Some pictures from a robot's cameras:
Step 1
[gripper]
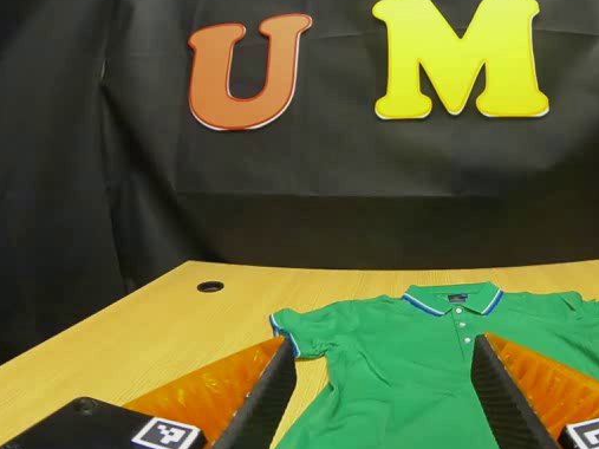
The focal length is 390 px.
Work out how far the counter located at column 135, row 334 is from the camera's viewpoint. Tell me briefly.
Close to 51.9 cm.

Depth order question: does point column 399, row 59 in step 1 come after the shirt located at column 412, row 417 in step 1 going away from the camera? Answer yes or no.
yes

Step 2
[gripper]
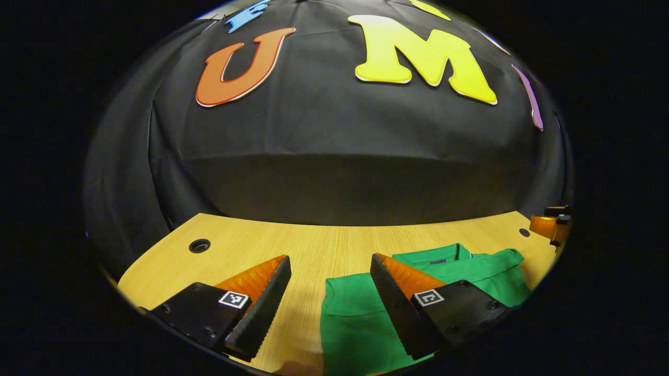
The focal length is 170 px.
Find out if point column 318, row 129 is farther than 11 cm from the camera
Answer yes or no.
yes

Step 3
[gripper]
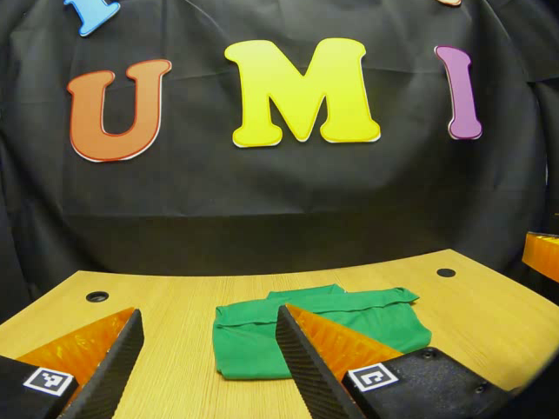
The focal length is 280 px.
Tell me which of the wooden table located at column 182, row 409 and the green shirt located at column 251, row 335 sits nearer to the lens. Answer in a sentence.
The nearer one is the wooden table.

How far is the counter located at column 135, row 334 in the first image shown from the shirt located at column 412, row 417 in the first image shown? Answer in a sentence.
They're about 41.0 cm apart.

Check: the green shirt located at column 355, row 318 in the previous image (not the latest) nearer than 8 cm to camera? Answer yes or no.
no

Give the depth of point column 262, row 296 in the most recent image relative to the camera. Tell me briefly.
Maybe 54.3 cm.

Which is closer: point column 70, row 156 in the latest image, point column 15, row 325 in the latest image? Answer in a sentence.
That's point column 15, row 325 in the latest image.

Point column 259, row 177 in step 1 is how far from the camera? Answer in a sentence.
It's 76.1 cm away.

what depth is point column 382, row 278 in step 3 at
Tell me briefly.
Depth: 59.8 cm.

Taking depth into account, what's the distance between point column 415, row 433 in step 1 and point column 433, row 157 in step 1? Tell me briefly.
approx 52.4 cm

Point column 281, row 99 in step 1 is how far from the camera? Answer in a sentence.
The depth is 73.1 cm.

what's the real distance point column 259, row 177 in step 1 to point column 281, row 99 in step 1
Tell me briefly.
Roughly 18.5 cm.

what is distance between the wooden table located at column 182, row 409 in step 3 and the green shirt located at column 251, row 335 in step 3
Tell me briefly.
Best guess: 18.4 cm.

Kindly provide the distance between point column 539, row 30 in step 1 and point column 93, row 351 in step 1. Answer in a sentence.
I get 97.5 cm.

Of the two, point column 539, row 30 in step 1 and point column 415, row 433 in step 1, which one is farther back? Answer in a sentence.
Point column 539, row 30 in step 1 is more distant.

